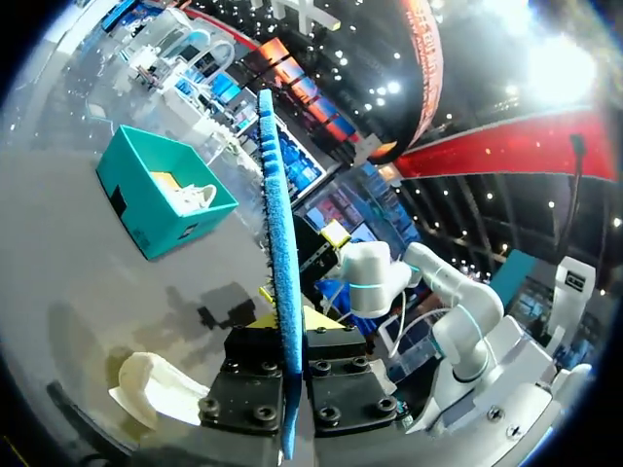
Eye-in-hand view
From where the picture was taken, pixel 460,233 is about 583.6 cm away.
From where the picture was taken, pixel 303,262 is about 29.5 cm away.
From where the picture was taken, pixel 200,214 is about 40.7 cm away.
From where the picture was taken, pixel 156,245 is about 33.5 cm away.
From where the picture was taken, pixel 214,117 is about 511.7 cm away.
